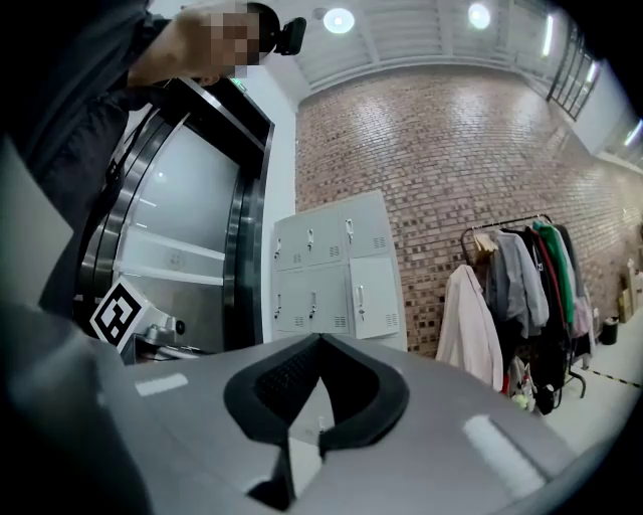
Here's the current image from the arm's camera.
Would you say the spot at pixel (443, 201) sits under 60 centimetres away from the camera? Write 1 for yes and 0 for no. -> 0
Depth estimate for the spot at pixel (386, 121), please. Answer in centimeters. -> About 161.5 centimetres.
Give the pixel coordinates of the paler locker door. -> (374, 297)
